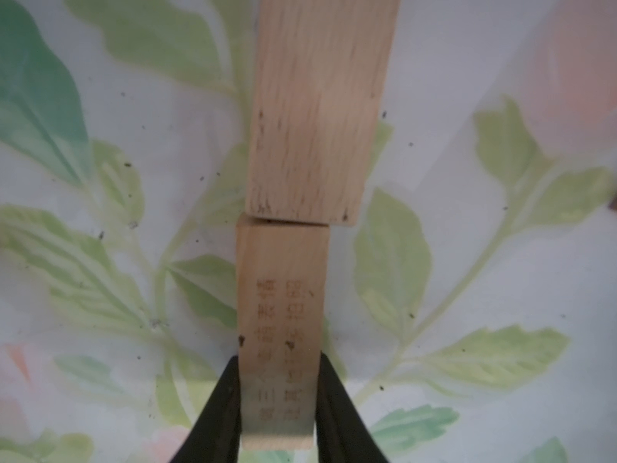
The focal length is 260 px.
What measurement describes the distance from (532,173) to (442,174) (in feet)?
0.09

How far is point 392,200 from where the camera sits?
8.4cm

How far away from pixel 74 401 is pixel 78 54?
113mm

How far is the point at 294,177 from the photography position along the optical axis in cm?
6.2

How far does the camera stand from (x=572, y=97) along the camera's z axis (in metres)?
0.08

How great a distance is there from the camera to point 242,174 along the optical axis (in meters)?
0.07

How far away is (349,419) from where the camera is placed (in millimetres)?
68

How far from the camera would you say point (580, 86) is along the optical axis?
8.1 cm

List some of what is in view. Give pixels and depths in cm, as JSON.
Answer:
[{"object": "end block", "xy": [281, 305], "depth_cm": 7.2}, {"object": "neighbour", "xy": [315, 112], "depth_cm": 5.9}]

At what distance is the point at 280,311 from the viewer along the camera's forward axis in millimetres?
73

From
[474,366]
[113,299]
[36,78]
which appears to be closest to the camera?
[36,78]

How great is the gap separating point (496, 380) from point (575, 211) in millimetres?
64

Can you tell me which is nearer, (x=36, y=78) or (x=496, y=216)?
(x=36, y=78)

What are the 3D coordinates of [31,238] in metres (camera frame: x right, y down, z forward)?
(-0.087, 0.002, 0.072)

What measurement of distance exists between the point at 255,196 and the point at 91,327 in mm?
77

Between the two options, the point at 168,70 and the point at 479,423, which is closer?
the point at 168,70

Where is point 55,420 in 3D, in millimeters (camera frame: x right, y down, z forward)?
(-99, 69, 93)

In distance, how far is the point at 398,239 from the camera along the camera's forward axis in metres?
0.09
